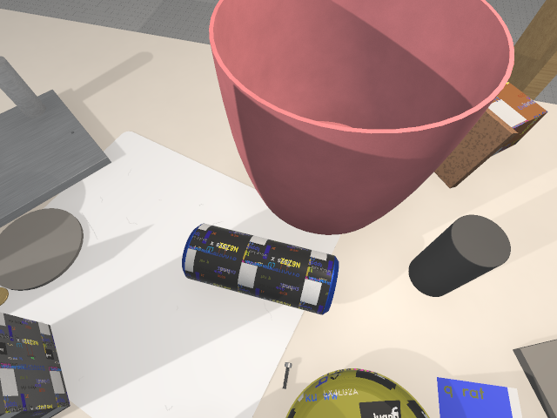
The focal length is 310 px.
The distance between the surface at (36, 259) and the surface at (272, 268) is 245 millimetres.
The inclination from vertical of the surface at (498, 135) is 25 degrees.
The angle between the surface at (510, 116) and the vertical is 90 degrees.
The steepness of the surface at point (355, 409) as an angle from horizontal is 0 degrees.
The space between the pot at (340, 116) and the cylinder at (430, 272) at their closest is 38 millimetres.
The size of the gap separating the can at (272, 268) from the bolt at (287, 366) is 45 millimetres.
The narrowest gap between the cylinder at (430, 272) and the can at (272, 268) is 76 millimetres.
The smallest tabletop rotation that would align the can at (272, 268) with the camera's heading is 75 degrees.
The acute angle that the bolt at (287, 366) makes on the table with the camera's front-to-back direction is 11 degrees.
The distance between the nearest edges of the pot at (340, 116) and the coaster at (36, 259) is 187 millimetres.
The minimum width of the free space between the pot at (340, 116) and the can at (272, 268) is 24 millimetres.
